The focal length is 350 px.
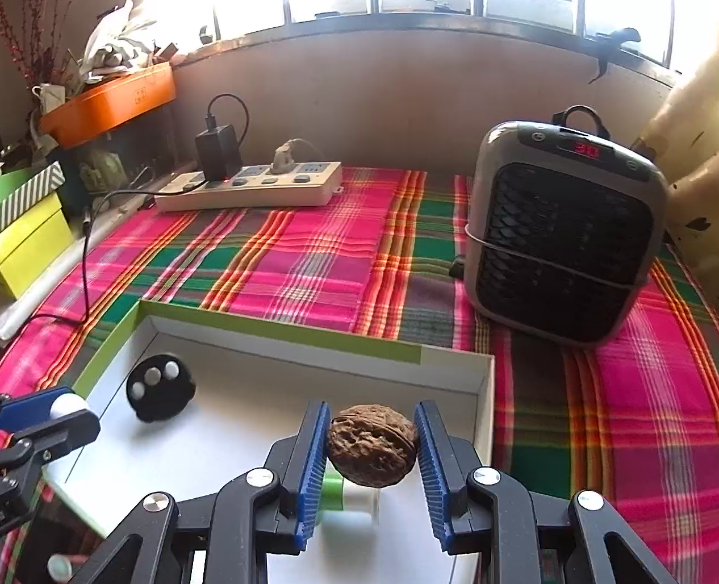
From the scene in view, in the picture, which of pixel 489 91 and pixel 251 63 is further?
pixel 251 63

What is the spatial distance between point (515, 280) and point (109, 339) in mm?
265

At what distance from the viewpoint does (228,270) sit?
295 mm

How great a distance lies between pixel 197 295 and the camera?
0.272 metres

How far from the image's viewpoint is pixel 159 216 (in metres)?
0.418

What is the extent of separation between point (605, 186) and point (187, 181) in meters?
0.480

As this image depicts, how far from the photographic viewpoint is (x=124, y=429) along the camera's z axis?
17.7 cm

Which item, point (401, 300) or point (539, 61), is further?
point (539, 61)

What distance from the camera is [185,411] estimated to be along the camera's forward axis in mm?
188

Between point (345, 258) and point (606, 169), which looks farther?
point (345, 258)

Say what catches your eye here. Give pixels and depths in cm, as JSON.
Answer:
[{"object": "white tray floor", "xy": [256, 407], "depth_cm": 18.9}]

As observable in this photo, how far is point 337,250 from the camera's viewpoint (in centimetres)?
30.4

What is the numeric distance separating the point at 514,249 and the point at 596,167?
0.068m

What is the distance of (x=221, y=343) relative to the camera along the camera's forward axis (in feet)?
0.724

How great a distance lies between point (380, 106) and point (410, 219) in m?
0.221

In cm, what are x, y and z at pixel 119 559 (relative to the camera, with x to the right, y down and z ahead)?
(-5.1, 5.4, 4.3)

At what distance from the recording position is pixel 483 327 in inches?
8.79

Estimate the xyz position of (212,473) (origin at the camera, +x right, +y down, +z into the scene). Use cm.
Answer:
(-8.0, 9.6, 15.8)
